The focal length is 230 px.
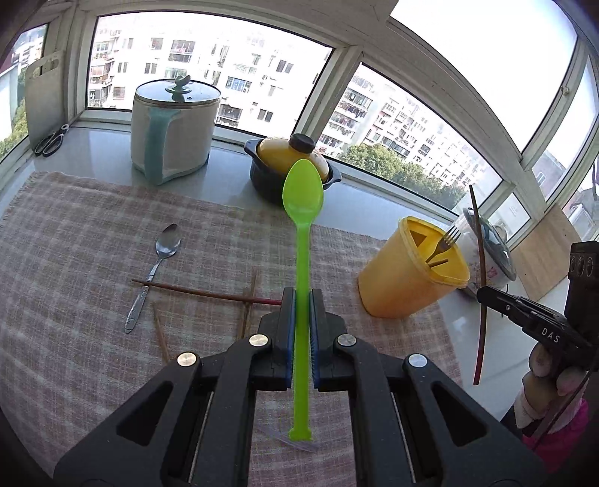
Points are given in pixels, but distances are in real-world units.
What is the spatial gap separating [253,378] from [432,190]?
884 millimetres

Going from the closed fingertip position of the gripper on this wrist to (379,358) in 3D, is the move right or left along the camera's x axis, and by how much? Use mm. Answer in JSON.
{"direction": "right", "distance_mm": 27}

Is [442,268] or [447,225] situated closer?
[442,268]

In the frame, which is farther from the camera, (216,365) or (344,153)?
(344,153)

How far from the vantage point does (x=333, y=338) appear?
0.267ft

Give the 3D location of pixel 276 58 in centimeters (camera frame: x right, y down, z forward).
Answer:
(-5.4, -39.9, 40.2)

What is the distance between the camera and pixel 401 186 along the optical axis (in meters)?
0.724

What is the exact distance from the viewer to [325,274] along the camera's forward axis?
36.9 cm

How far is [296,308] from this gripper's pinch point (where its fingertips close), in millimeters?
21

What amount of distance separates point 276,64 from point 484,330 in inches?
23.44

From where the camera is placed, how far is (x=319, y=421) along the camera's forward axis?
20.9cm

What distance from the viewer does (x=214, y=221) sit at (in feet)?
1.140

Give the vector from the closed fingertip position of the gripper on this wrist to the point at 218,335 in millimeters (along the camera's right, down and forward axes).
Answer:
(-95, 80, 110)

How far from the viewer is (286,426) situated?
19.5 cm

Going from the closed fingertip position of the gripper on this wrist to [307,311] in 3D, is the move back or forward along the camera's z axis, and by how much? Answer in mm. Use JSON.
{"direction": "back", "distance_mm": 21}

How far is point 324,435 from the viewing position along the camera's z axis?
0.650 ft

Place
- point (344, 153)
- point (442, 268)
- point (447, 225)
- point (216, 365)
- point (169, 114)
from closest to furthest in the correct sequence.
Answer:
1. point (216, 365)
2. point (169, 114)
3. point (442, 268)
4. point (344, 153)
5. point (447, 225)

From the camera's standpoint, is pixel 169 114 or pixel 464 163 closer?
pixel 169 114

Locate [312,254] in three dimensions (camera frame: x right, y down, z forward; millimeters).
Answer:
(20, 29, 387)

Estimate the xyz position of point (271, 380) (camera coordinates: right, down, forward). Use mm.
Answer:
(-9, 46, 64)

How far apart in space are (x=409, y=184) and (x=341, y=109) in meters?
0.370

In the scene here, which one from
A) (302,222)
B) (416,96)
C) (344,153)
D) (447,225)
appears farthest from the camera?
(447,225)

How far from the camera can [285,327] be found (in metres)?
0.085

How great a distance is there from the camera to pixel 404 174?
68.9 cm

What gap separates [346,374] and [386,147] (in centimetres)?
66.7

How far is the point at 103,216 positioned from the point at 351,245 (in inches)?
17.51
